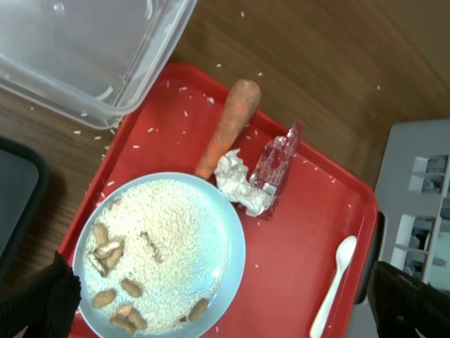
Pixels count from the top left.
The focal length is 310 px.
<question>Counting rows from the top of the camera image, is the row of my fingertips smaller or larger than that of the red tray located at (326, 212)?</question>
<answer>larger</answer>
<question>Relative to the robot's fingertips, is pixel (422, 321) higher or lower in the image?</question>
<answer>lower</answer>
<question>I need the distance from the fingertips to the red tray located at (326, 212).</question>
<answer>38.6 centimetres</answer>
